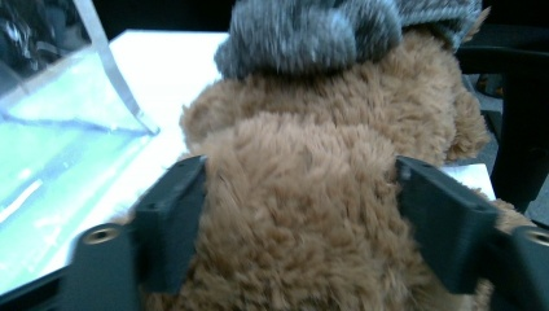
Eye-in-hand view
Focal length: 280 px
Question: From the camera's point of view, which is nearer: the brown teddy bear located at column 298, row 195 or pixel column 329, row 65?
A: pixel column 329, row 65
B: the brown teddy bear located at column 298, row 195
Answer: B

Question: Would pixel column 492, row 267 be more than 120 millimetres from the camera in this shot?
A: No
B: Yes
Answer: A

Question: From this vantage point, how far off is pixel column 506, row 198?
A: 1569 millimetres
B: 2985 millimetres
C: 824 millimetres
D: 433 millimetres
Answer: D

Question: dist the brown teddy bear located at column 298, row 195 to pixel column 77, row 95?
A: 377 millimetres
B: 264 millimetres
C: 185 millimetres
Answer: A

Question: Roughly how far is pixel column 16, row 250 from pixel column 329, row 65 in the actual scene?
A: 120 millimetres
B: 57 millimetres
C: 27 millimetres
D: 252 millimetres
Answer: D

